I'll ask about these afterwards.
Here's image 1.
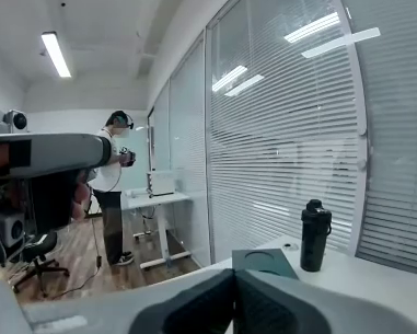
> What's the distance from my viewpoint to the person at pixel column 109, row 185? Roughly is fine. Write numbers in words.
five feet
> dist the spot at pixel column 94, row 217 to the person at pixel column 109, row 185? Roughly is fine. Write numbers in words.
ten feet
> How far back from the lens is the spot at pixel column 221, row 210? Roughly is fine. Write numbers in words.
four feet
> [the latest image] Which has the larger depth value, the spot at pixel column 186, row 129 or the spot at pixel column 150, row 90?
the spot at pixel column 150, row 90
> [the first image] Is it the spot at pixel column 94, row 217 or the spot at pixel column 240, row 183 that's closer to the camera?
the spot at pixel column 240, row 183
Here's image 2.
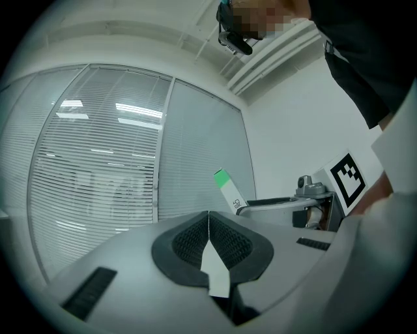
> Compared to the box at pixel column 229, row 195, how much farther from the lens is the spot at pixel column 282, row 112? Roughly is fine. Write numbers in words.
three feet
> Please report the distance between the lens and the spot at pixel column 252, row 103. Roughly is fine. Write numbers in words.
five feet
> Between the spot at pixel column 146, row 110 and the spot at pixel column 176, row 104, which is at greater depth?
the spot at pixel column 176, row 104
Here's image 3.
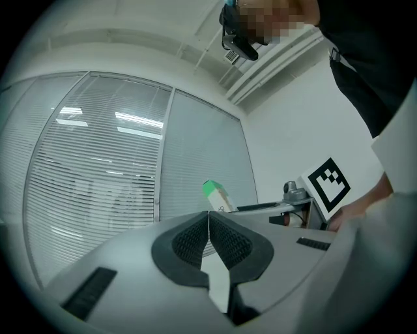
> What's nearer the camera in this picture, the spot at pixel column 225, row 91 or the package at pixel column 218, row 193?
the package at pixel column 218, row 193
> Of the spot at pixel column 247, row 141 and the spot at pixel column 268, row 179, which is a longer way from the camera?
the spot at pixel column 247, row 141
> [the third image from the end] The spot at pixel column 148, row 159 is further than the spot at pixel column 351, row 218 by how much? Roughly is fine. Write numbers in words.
thirteen feet
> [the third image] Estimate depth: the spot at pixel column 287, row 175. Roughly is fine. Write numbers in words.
three feet
